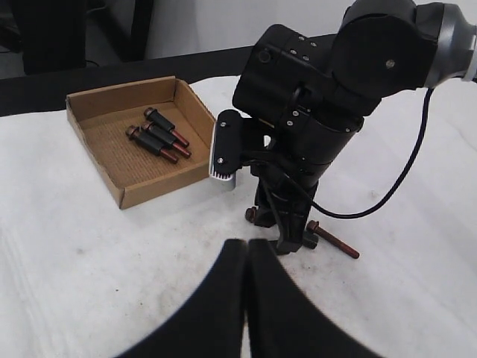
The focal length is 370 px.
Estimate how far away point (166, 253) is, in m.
0.396
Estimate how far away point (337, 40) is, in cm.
27.2
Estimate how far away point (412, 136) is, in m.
0.700
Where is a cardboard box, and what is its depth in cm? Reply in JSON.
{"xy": [160, 187], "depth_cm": 42.3}
